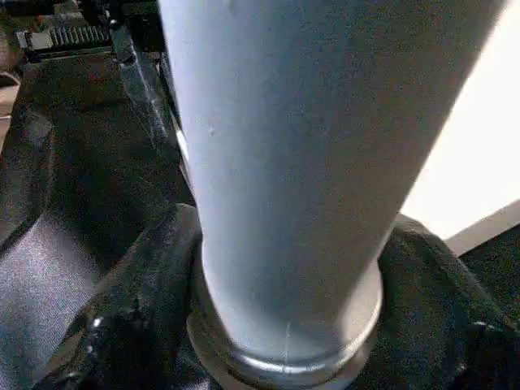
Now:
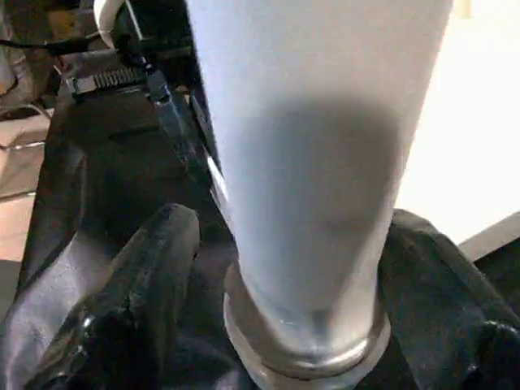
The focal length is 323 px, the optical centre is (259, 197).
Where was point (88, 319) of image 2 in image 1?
on the gripper
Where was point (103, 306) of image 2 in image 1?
on the gripper
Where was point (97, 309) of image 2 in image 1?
on the gripper
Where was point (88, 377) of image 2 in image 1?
on the gripper
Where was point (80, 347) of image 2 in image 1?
on the gripper
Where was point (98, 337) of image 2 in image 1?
on the gripper
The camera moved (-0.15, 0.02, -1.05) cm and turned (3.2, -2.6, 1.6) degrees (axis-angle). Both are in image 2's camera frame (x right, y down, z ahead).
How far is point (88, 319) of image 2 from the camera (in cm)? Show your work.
Match in image 1: it moves with the camera, so can't triangulate
Estimated depth: about 5.5 cm
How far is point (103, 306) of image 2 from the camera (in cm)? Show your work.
Match in image 1: it moves with the camera, so can't triangulate
Estimated depth: about 5.7 cm
